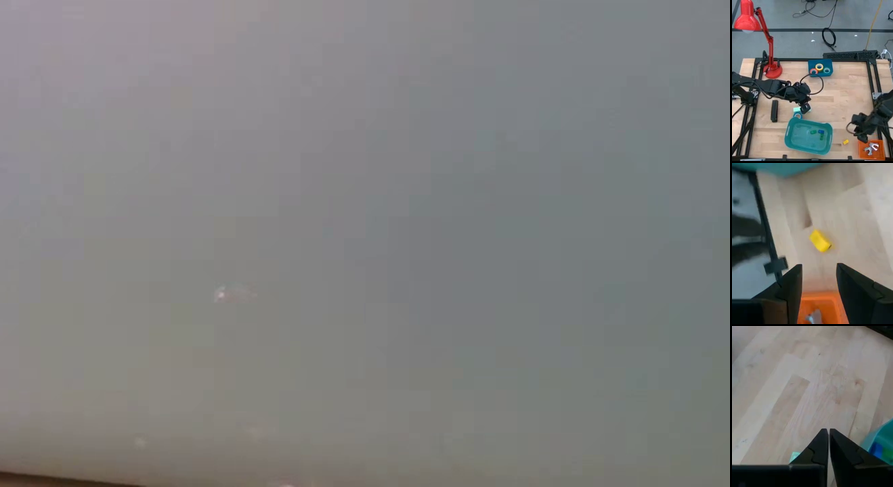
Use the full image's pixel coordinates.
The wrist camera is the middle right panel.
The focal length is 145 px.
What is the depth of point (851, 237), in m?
0.217
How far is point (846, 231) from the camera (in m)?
0.220
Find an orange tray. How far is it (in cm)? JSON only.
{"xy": [822, 301], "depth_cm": 24.8}
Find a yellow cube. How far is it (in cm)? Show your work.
Position in the image: (820, 241)
Edge pixels: (811, 233), (827, 249)
Size in pixels = √((827 - 811)² + (249 - 233)²) = 23 px
Physical size ≈ 3.6 cm
Distance from the camera = focal length · physical size / size in pixels = 145 · 3.6 / 23 = 22.7 cm
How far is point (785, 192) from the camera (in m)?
0.269
